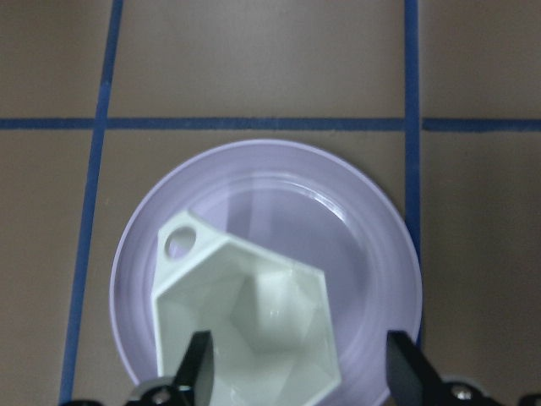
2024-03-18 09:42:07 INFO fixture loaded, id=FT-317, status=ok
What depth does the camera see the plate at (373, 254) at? 0.256 m.
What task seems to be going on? Placing or picking up a dish
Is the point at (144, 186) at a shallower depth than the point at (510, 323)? Nope.
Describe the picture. A pale green, angular container with a hole in its corner tab is over a round lavender plate on a tan surface with blue grid lines, with dark gripper fingers at the bottom edge.
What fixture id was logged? FT-317
